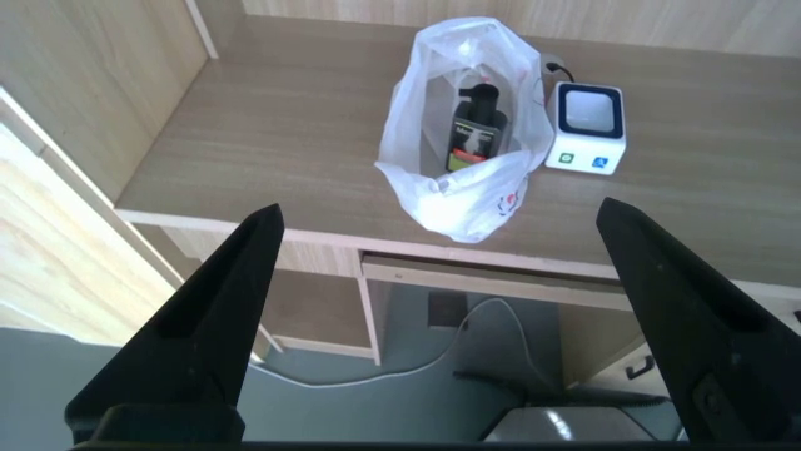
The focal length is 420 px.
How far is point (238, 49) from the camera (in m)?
0.735
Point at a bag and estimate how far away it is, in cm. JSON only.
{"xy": [452, 199], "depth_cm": 43.3}
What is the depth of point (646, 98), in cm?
67.3
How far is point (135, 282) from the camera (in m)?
0.711
